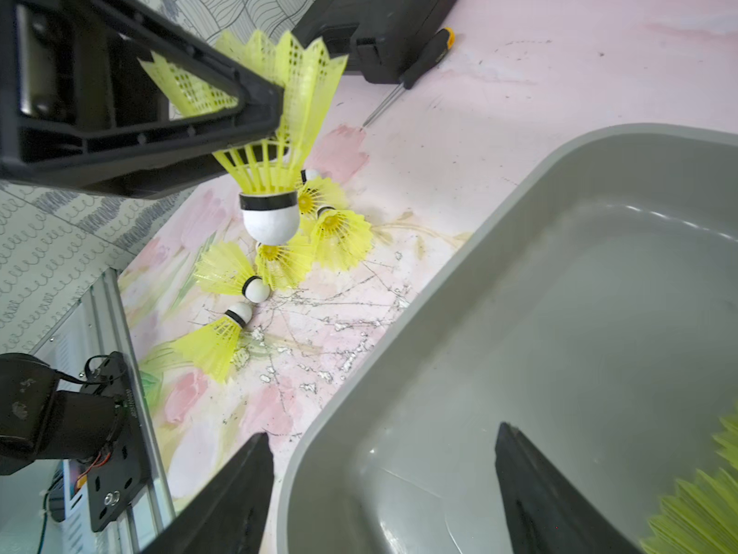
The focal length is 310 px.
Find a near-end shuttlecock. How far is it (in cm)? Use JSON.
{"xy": [341, 231], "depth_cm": 35.1}
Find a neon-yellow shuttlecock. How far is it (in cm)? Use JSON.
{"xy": [716, 518], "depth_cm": 15.6}
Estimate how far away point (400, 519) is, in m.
0.22
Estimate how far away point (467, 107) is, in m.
0.36
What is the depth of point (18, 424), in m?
0.28
